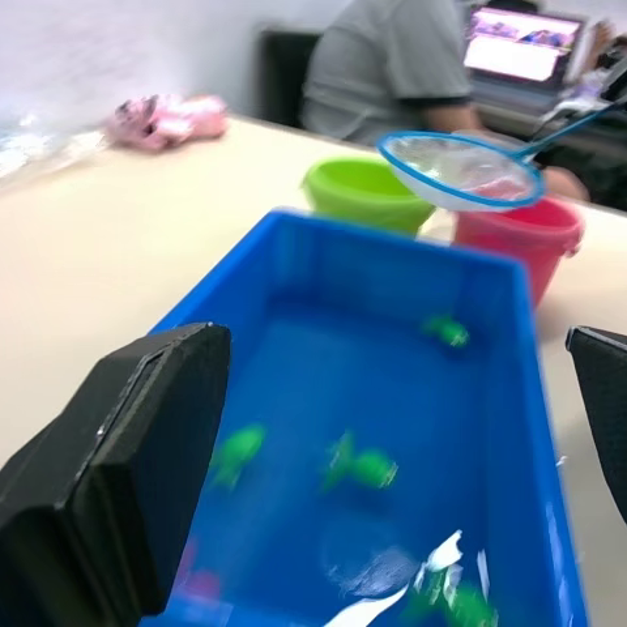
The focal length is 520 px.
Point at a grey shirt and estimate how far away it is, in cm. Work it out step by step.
Position in the image: (388, 62)
Opposite edges: (308, 72), (466, 72)
Size in pixels = 466 - 308 = 158 px
True size ≈ 31.2 cm
Distance = focal length * true size / size in pixels = 520 * 31.2 / 158 = 102.7 cm
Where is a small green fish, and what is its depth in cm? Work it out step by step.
Position in the image: (443, 327)
Opposite edges: (430, 320), (468, 343)
Size in pixels = sqrt((468 - 430)^2 + (343 - 320)^2) = 44 px
True size ≈ 3.3 cm
Distance = focal length * true size / size in pixels = 520 * 3.3 / 44 = 39.0 cm
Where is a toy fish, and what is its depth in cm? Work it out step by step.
Position in the image: (243, 444)
Opposite edges: (222, 444), (248, 462)
Size in pixels = sqrt((248 - 222)^2 + (462 - 444)^2) = 32 px
True size ≈ 1.7 cm
Distance = focal length * true size / size in pixels = 520 * 1.7 / 32 = 27.6 cm
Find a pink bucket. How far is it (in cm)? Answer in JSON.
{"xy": [538, 234], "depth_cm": 36.6}
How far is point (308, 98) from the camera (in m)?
1.040
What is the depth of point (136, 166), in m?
0.649
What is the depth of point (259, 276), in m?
0.350
